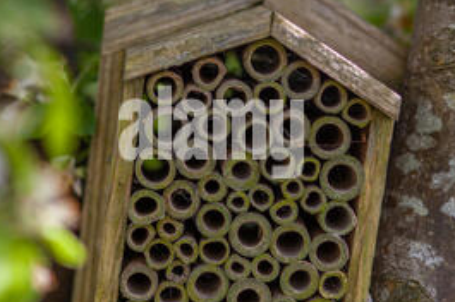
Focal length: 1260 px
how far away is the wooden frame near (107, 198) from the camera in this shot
716 mm.

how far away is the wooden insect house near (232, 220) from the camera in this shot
659 mm.

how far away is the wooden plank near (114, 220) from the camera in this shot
659 mm.

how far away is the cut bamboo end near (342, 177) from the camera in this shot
667 mm.

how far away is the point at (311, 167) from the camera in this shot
655 mm.

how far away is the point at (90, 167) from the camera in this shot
741 mm.

